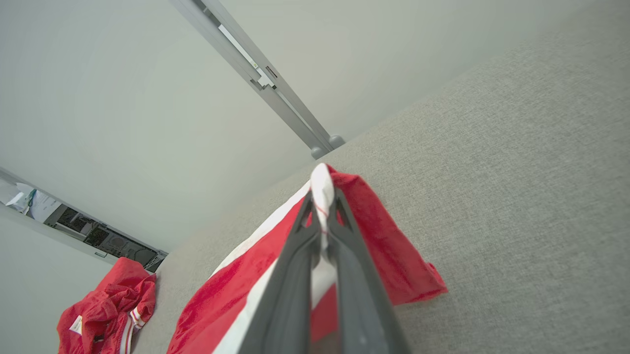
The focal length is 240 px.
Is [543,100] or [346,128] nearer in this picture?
[543,100]

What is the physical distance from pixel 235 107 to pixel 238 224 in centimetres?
36.6

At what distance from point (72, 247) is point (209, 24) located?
86.9 centimetres

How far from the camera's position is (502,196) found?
0.644ft

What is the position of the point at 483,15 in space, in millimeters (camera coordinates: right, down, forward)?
(364, -347, 510)

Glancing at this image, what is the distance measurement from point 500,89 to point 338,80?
406 millimetres

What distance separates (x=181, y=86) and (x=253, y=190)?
400mm

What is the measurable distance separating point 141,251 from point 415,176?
1345 millimetres

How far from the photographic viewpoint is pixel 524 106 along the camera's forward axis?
237 mm

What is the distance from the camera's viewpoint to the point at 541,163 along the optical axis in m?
0.193

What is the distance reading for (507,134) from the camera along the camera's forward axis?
229 mm

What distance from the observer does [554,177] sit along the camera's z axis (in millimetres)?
181

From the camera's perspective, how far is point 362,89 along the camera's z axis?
0.631m

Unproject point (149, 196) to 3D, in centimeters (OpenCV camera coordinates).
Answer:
(-63.9, 7.8, 93.1)

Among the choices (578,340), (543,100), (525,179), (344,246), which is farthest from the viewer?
(543,100)

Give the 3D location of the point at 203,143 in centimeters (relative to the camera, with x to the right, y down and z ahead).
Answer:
(-35.0, -10.3, 76.3)

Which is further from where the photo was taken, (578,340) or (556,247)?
(556,247)

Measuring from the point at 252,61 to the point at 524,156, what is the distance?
58.3 cm

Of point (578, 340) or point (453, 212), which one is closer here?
point (578, 340)

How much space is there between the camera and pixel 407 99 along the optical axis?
640 mm

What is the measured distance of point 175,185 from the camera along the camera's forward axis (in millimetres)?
886

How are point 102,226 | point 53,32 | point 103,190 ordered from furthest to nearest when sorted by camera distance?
point 102,226, point 103,190, point 53,32

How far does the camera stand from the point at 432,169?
0.256m
